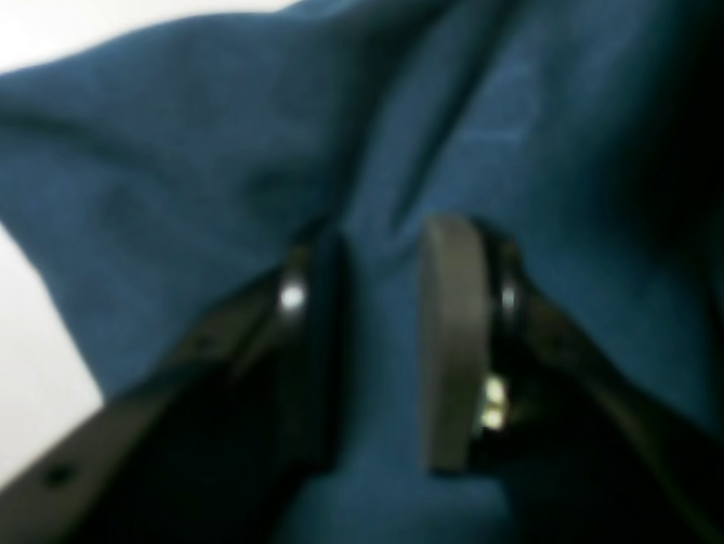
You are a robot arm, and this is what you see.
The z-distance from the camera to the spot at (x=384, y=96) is 11 cm.
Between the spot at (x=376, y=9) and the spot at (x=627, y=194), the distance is 6 cm.
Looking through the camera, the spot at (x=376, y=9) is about 11 cm away.
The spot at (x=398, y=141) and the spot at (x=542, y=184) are 3 cm apart.
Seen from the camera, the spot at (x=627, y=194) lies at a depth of 11 cm.
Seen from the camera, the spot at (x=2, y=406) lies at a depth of 11 cm.
